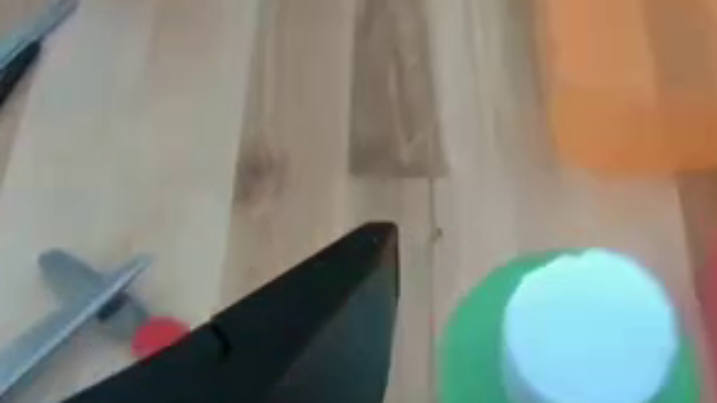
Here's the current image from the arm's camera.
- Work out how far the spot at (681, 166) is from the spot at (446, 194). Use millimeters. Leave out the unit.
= 95
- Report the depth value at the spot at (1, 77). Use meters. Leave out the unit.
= 0.357
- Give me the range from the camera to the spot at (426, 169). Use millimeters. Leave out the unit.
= 323
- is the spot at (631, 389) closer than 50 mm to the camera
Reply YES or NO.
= NO
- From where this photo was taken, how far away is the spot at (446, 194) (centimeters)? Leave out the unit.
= 31.7
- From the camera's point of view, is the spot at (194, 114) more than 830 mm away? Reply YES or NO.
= NO
